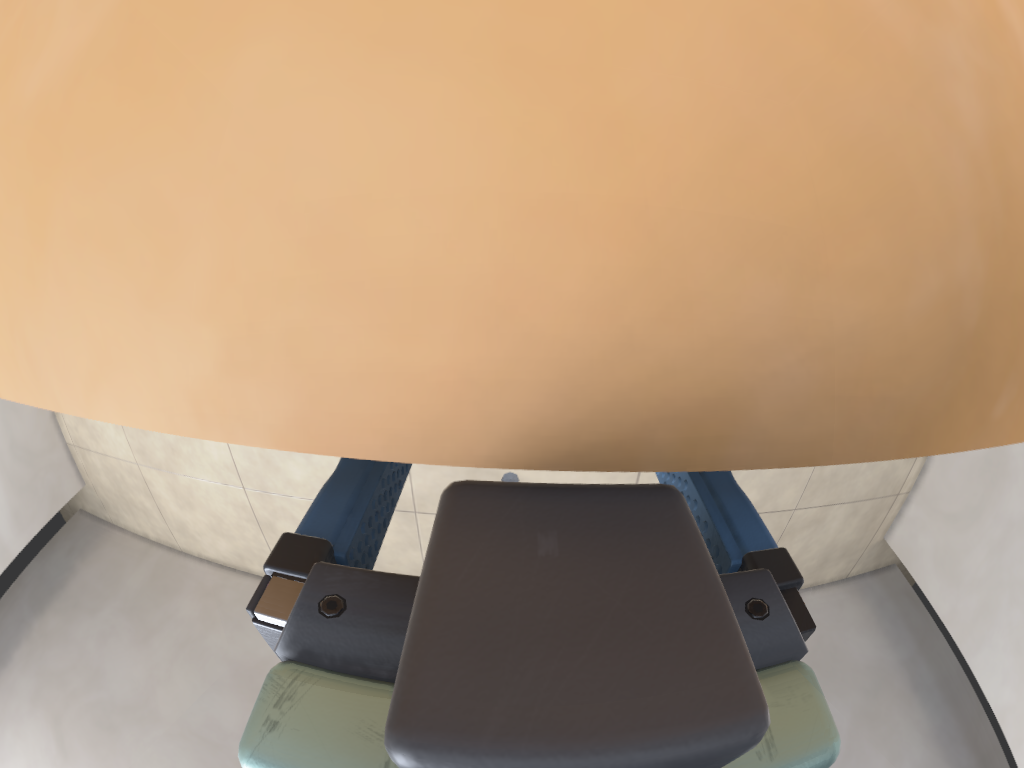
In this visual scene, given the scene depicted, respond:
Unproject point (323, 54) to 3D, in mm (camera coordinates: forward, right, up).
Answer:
(27, -18, 31)

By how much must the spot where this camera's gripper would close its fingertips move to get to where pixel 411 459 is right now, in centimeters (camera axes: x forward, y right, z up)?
(-12.3, -2.1, -0.6)

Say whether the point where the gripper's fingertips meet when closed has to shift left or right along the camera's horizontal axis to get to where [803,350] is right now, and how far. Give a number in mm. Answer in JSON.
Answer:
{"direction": "right", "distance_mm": 24}

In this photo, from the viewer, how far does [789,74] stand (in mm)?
26

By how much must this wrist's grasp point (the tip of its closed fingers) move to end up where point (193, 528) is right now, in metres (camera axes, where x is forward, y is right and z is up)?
(1.074, -1.295, -0.581)

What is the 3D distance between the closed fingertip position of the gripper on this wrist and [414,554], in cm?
118.6

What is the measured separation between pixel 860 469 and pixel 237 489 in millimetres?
2083

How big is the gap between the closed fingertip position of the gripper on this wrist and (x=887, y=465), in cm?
159.8

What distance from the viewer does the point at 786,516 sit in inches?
43.14

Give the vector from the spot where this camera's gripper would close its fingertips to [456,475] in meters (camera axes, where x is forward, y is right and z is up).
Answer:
(0.871, -0.152, -0.234)

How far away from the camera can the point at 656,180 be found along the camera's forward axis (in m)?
0.03

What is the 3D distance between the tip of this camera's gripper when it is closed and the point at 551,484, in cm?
11.9

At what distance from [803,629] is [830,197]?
0.07 meters

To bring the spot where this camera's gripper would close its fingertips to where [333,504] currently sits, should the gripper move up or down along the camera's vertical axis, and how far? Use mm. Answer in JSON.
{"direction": "down", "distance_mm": 26}

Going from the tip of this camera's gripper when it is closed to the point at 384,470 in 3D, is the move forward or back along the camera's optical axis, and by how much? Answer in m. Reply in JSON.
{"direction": "back", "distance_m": 0.066}

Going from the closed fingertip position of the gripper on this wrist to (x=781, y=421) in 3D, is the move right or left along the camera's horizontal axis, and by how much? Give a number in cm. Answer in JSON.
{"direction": "right", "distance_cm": 2.3}

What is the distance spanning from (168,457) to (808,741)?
1660mm

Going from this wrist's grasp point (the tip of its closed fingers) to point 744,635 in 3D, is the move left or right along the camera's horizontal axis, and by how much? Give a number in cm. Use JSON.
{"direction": "right", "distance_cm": 2.6}

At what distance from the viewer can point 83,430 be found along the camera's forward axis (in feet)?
3.56

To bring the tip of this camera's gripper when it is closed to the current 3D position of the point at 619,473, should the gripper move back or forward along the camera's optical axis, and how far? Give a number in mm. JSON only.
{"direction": "forward", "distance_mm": 854}
